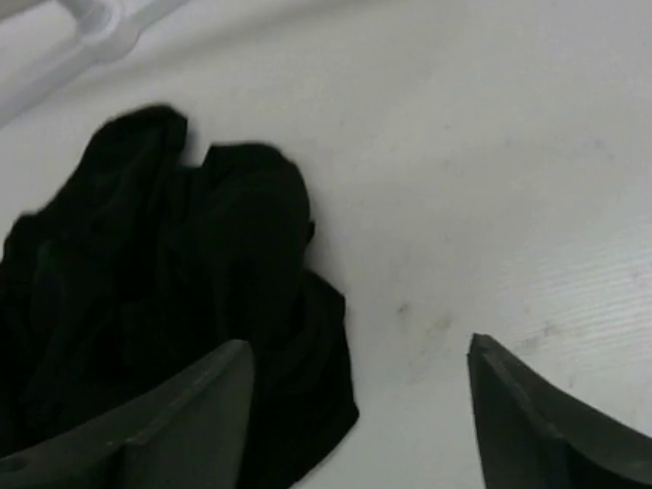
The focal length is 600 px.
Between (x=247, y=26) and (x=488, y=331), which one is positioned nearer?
(x=488, y=331)

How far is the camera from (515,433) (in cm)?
9.3

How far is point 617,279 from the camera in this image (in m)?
0.35

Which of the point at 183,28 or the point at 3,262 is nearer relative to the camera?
the point at 3,262

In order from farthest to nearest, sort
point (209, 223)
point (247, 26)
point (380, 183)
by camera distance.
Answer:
point (247, 26)
point (380, 183)
point (209, 223)

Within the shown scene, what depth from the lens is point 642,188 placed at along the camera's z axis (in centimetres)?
36.5

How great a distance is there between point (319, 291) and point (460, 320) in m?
0.10

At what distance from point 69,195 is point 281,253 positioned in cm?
24.0

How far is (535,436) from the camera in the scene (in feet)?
0.27

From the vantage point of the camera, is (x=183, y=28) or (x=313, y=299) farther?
(x=183, y=28)

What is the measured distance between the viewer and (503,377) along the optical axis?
0.11 metres

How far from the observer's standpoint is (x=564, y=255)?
0.37m

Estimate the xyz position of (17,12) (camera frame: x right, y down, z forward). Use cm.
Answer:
(-34.2, -25.7, 71.1)

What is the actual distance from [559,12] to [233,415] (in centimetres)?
41.1

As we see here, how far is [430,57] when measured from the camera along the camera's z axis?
18.20 inches

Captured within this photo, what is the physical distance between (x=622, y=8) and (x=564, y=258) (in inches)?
7.42

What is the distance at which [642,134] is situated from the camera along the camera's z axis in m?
0.38

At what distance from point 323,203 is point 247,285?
4.60 inches

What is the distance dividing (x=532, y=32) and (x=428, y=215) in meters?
0.16

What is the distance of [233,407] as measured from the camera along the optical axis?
129 mm

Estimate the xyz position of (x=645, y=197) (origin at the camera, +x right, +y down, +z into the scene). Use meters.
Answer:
(0.200, -0.030, 0.363)

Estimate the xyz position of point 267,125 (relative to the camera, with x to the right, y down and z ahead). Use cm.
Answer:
(-4.7, -9.7, 50.6)

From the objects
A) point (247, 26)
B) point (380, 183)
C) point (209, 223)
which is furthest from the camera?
point (247, 26)
